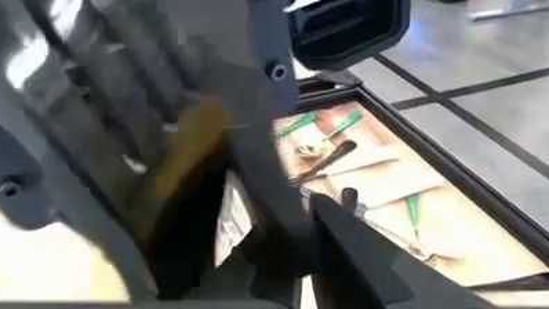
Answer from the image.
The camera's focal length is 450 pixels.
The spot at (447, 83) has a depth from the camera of 2.433 m.
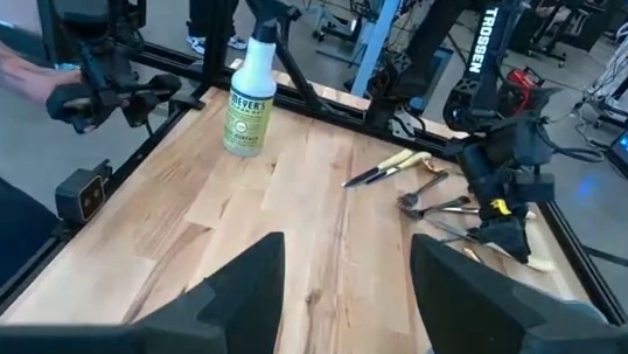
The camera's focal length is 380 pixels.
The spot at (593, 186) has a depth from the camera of 2.787 m.
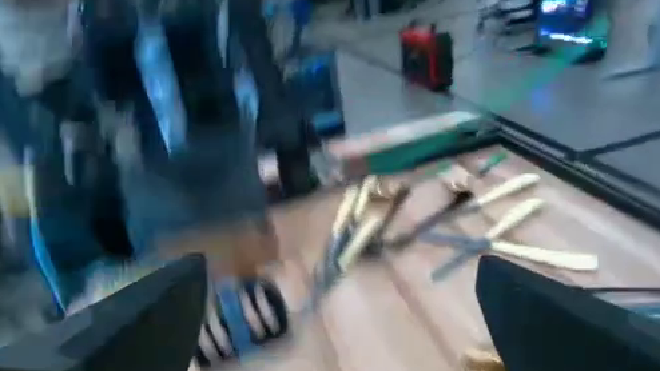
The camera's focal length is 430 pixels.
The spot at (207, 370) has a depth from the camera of 0.226 m.
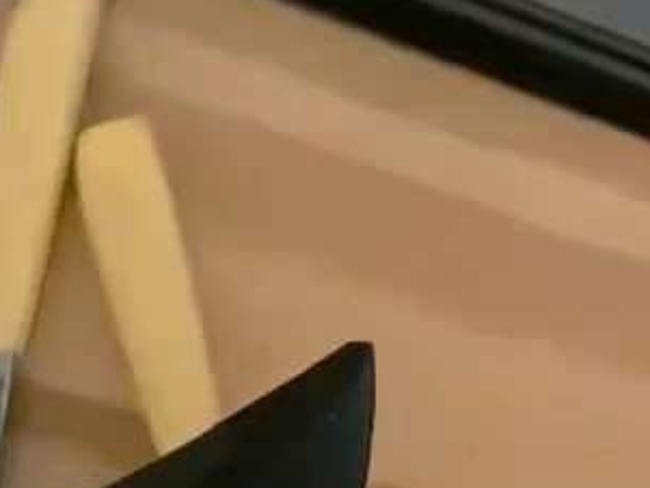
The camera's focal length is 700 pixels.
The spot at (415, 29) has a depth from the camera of 0.229 m.
